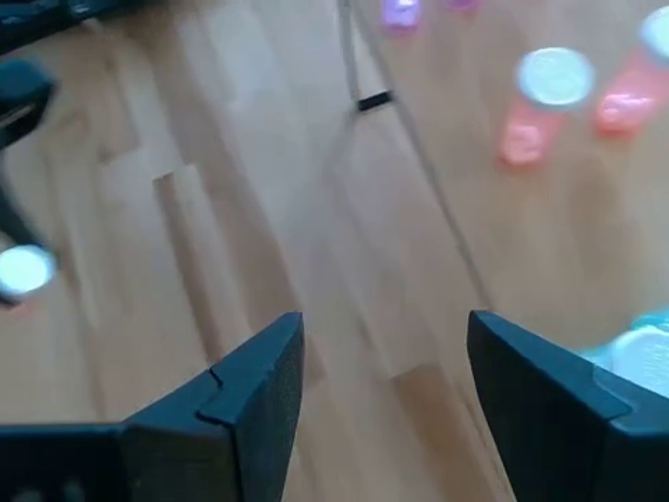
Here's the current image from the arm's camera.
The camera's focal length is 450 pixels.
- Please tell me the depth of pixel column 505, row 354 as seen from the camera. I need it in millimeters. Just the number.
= 85
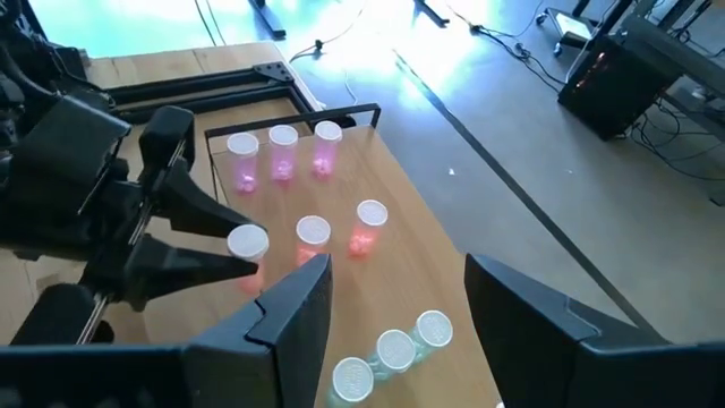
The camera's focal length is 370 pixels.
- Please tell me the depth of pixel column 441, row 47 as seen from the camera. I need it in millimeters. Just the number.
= 2601
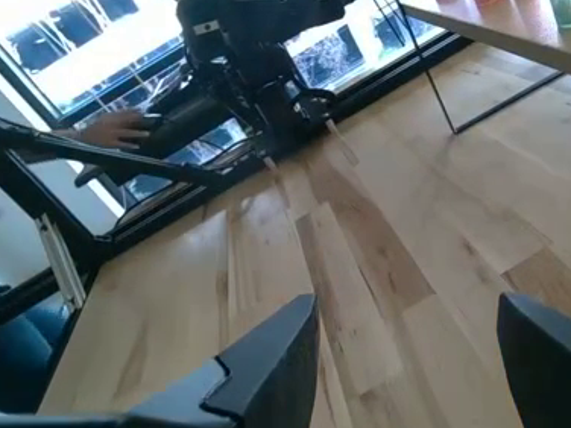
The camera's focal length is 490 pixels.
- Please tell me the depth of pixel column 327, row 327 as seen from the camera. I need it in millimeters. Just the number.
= 380
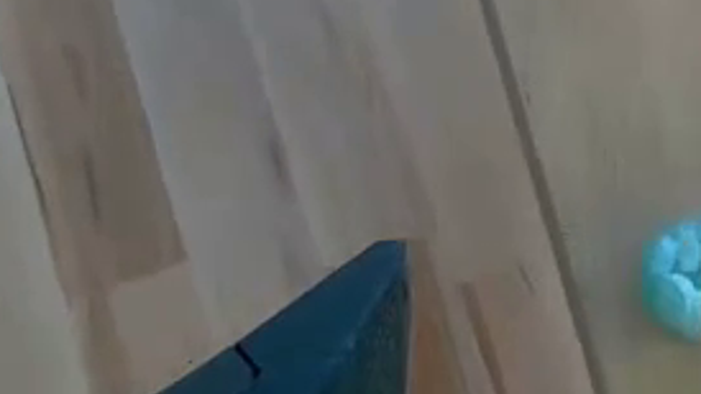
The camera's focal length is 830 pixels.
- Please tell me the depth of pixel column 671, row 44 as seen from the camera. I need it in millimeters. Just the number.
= 161
